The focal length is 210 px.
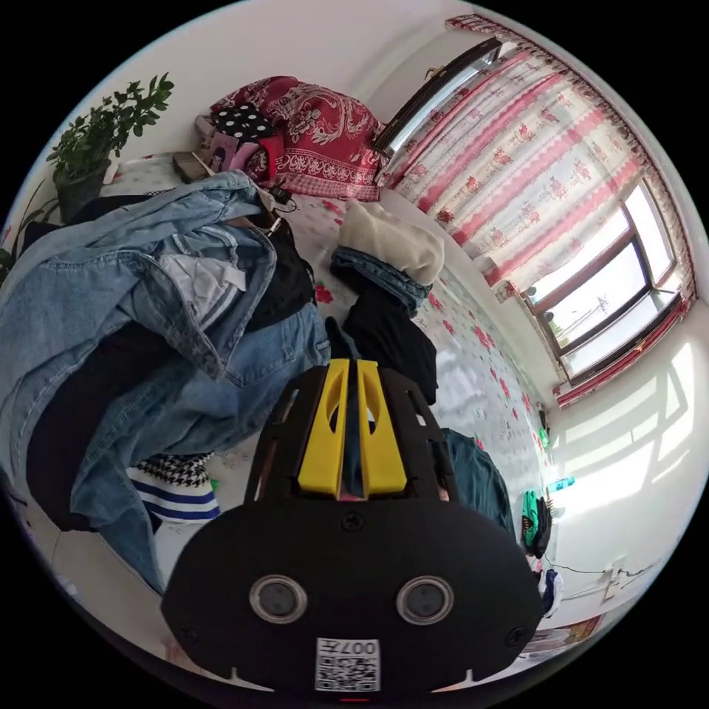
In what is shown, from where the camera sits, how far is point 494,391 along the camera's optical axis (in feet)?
3.302

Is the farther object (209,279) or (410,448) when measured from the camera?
(209,279)

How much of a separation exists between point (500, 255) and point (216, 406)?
1747 mm

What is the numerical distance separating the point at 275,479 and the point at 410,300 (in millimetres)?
657

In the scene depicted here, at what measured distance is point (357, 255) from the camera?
56.9cm

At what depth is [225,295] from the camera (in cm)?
21.6

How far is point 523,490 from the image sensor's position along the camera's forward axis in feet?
2.491

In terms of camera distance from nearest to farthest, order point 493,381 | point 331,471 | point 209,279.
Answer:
point 331,471
point 209,279
point 493,381

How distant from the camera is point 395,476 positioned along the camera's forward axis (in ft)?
0.204

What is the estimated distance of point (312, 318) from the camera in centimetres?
40.4

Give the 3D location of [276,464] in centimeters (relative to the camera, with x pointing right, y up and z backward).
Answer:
(-2.8, -3.6, -6.3)

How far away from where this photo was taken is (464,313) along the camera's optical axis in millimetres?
1277

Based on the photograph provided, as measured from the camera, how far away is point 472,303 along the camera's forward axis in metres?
1.491

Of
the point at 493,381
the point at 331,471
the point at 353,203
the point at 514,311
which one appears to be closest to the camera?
the point at 331,471

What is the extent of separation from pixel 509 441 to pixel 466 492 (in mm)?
581

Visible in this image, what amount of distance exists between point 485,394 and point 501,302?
0.915 metres

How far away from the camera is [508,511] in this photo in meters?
0.583

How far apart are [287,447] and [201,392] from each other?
26.1 cm

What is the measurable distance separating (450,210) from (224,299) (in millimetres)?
1588

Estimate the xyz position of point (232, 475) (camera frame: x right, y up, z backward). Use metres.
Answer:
(-0.201, -0.185, -0.266)

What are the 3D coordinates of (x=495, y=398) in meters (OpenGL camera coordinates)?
(0.756, -0.210, -0.974)

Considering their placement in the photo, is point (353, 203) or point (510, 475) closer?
point (353, 203)

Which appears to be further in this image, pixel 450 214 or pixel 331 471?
pixel 450 214
